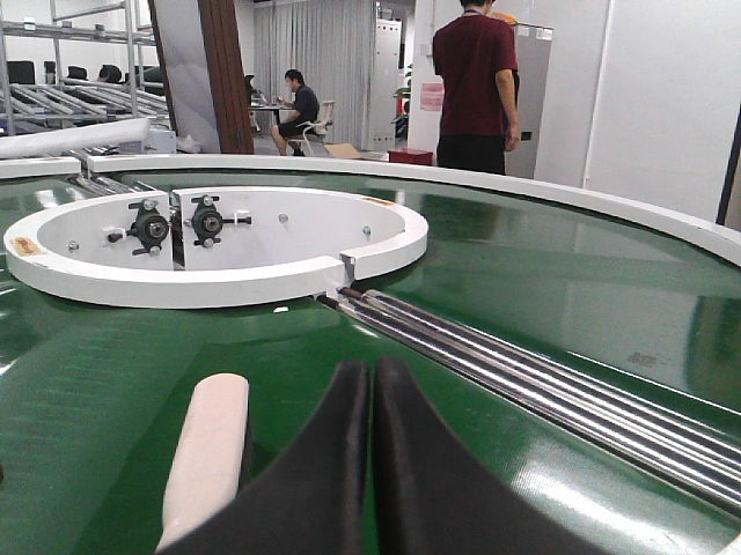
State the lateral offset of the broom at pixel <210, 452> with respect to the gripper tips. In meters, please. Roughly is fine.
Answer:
With respect to the gripper tips, the lateral displacement of the broom at pixel <210, 452> is 0.09 m to the left.
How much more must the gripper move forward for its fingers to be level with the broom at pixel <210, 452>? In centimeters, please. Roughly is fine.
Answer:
The fingertips would draw even with the broom at pixel <210, 452> after a forward move of 16 cm.
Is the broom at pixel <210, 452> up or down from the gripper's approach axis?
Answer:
In the end effector's frame, pointing straight at the broom at pixel <210, 452> requires the gripper to move down.
